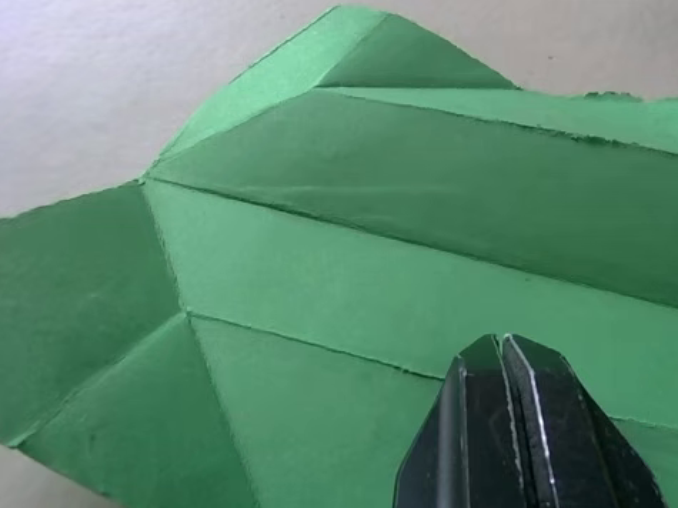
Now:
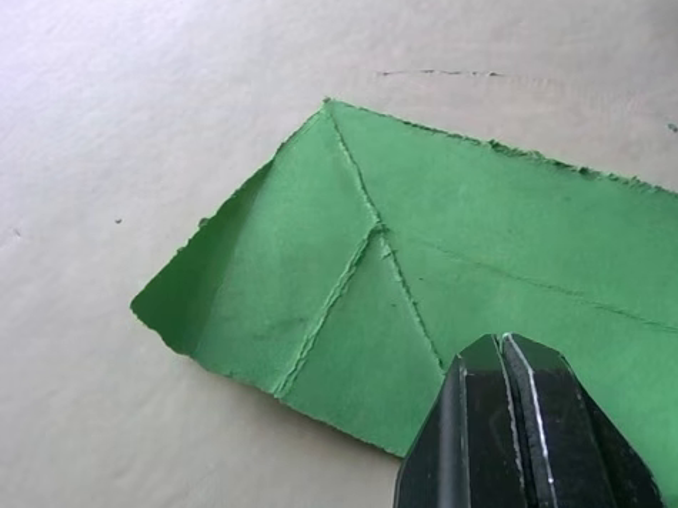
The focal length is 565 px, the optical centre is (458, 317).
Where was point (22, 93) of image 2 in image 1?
out of view
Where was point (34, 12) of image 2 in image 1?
out of view
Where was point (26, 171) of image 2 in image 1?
out of view
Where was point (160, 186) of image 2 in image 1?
out of view
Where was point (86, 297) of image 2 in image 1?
out of view
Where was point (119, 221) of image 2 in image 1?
out of view
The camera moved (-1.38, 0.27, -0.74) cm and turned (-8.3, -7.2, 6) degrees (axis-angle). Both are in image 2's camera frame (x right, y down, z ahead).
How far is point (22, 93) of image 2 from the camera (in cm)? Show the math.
Same point in image 1: out of view, so can't triangulate
Depth ≈ 15.0 cm
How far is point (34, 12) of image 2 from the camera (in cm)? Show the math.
Same point in image 1: out of view, so can't triangulate
Depth ≈ 16.6 cm
